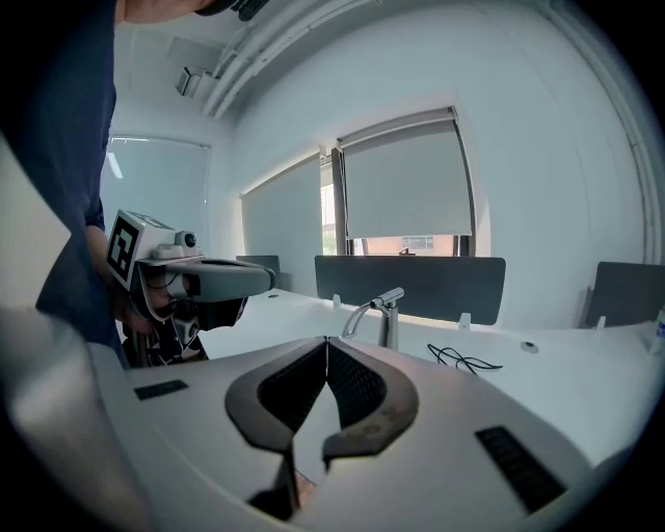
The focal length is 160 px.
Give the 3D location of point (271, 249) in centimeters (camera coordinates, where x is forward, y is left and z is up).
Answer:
(140.3, 56.5, 13.0)

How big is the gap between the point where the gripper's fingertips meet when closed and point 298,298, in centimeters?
87.3

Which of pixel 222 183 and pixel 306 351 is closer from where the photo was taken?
pixel 306 351

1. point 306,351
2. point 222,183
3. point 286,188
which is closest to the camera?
point 306,351

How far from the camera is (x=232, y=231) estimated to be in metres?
1.69

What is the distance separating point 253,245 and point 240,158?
3.271 ft

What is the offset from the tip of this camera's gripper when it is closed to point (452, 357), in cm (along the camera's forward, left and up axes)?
(22.4, -33.6, -20.6)

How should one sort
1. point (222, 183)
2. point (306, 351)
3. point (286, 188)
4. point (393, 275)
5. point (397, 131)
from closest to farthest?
point (306, 351) → point (393, 275) → point (397, 131) → point (286, 188) → point (222, 183)

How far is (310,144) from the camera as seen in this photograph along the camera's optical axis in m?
0.94

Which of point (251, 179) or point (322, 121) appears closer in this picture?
point (322, 121)

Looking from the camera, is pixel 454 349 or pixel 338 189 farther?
pixel 338 189

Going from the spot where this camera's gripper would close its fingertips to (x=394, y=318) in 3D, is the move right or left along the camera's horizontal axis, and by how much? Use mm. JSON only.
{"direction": "right", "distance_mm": 93}

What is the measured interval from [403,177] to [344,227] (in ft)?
1.54

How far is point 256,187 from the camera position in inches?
58.06

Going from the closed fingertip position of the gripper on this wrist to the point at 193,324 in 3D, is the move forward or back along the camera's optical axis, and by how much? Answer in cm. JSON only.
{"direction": "forward", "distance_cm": 2.8}

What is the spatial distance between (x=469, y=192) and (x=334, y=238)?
84.1 cm

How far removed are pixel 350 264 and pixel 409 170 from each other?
0.62m

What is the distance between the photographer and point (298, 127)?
905mm

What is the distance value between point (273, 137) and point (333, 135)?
57.3 centimetres

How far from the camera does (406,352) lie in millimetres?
399

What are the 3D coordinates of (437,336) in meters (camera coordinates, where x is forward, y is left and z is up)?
(0.447, -0.358, -0.246)

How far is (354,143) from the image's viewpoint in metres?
0.88

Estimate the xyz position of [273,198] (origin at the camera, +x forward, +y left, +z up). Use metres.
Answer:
(1.313, 0.531, 0.588)

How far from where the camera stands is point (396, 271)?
0.59m

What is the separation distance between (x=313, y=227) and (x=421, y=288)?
2.639ft

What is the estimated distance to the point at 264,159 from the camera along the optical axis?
1.16m

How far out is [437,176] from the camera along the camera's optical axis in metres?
0.67
